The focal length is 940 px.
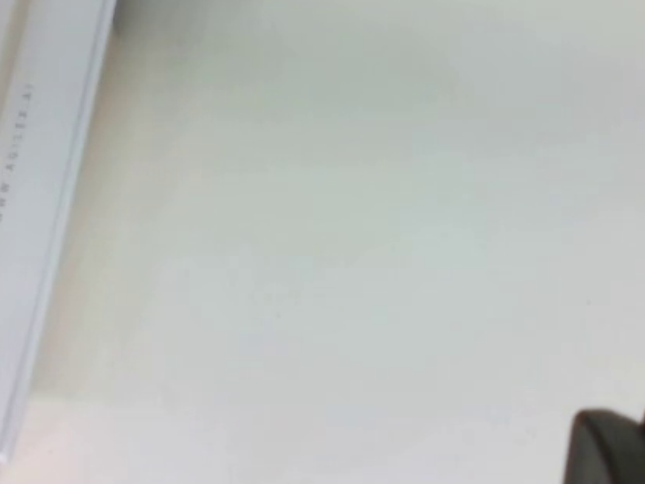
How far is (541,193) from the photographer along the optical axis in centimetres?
37.7

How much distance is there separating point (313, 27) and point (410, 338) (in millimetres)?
140

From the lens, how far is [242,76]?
38.9 cm

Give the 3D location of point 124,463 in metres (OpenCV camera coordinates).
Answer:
(-0.071, 0.079, 0.335)

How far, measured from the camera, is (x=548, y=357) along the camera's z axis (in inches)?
13.97

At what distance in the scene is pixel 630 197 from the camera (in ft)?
1.24

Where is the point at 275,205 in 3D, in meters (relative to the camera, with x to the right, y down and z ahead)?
(-0.019, -0.014, 0.370)

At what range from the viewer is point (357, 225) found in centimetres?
36.9

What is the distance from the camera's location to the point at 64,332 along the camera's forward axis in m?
0.35

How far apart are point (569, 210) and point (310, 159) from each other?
0.10 m

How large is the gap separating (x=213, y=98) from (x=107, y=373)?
12.0cm

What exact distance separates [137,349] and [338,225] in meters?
0.09

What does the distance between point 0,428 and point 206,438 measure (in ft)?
0.25

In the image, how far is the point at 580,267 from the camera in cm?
36.7

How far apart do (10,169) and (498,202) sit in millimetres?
186

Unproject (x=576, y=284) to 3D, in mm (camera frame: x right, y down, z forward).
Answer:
(96, 16, 365)

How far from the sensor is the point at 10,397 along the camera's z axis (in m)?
0.29

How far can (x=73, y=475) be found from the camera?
33.3 centimetres
